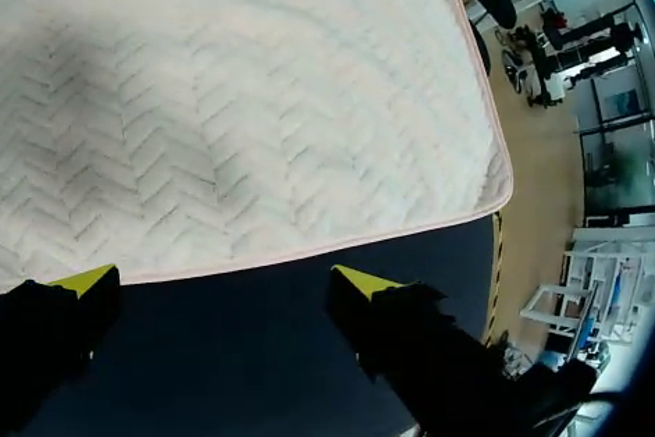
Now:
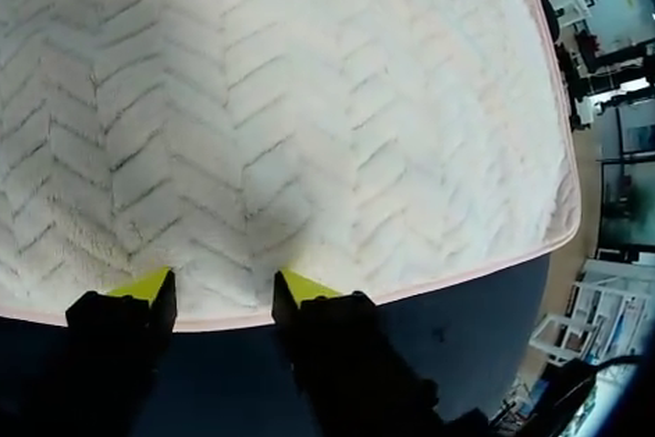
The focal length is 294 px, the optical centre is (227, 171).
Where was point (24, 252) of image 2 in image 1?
[79, 239]
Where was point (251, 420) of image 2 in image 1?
[242, 350]
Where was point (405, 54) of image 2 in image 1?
[320, 85]
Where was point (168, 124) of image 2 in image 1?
[169, 149]
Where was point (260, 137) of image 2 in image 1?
[224, 152]
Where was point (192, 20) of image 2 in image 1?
[177, 82]
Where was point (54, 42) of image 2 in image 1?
[87, 99]
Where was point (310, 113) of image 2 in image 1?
[254, 134]
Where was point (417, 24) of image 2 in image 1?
[332, 60]
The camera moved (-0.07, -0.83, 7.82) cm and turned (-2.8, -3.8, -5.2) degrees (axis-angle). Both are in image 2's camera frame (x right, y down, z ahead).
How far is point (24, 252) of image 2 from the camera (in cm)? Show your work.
Same point in image 1: (79, 239)
Lens distortion: too large to triangulate
Depth ~ 10.2 cm
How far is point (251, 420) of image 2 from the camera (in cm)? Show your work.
Same point in image 1: (242, 350)
Lens distortion: too large to triangulate
Depth ~ 11.1 cm
